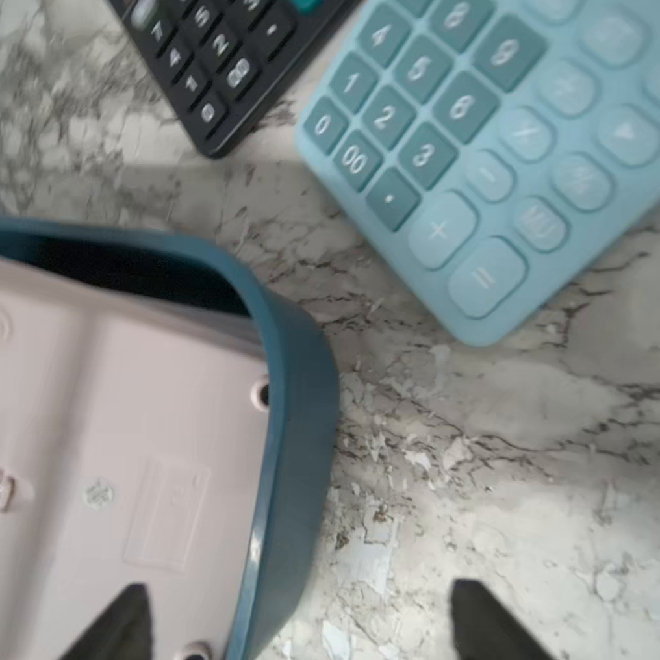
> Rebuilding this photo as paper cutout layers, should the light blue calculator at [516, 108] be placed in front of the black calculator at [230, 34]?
Yes.
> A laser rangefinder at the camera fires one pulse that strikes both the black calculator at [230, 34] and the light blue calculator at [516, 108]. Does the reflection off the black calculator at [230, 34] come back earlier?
No.
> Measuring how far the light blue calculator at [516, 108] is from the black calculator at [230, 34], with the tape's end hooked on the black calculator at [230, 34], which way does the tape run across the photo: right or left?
Right.
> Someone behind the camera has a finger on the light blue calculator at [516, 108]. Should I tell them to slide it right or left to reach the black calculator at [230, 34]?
Left.
